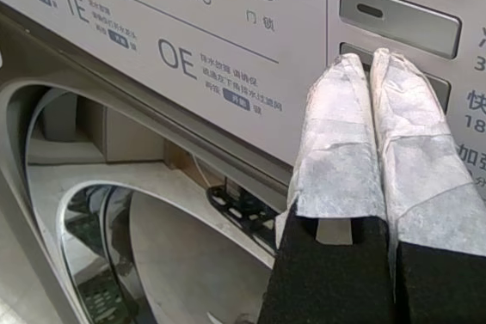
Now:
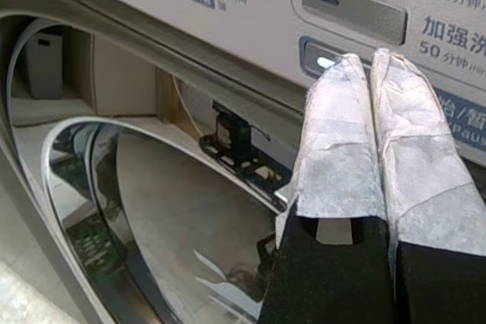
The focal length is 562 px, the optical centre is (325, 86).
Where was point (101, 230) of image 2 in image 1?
[112, 287]
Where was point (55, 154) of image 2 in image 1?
[70, 213]
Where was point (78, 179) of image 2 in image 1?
[92, 238]
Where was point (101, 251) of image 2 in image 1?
[112, 307]
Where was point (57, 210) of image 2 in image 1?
[68, 264]
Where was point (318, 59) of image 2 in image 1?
hidden
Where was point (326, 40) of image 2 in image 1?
hidden
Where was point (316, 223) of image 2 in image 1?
on the gripper
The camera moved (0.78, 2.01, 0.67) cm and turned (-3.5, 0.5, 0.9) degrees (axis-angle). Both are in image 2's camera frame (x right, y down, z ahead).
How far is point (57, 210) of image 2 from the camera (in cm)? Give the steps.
Same point in image 1: (68, 264)
Lens distortion: small
Without the rotation = (68, 264) rotated by (3.5, -0.5, -0.9) degrees = (69, 231)
Parallax in y = 231 − 210 = 21 px
Pixels from centre = 231 − 86 = 145 px
Depth = (focal length × move down − pixels from centre × move ahead) / parallax = (562 × 2.01 − 145 × 0.67) / 21 = (1129.62 − 97.15) / 21 = 1032.47 / 21 = 49.2 cm
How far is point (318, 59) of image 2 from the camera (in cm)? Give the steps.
Same point in image 1: hidden, so can't triangulate
Estimated depth ≈ 15.0 cm
